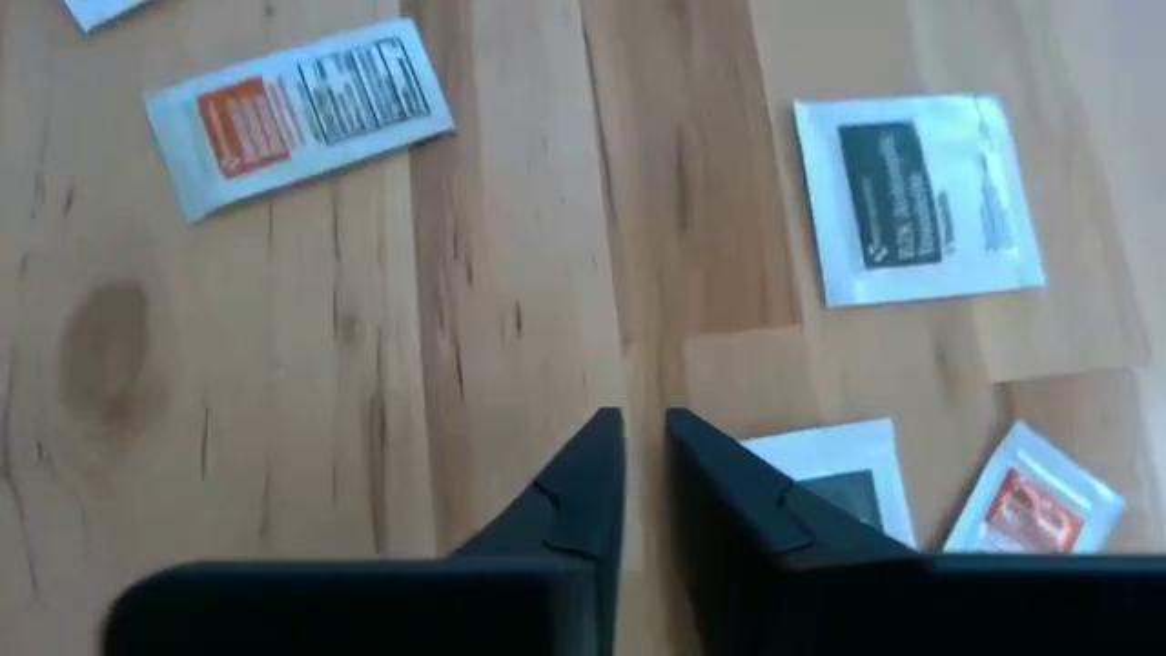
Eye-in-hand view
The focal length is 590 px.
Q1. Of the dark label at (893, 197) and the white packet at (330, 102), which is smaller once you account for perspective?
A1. dark label

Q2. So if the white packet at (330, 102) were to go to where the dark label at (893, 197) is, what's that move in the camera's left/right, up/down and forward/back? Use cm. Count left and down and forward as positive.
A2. -13.6, +2.0, +0.9

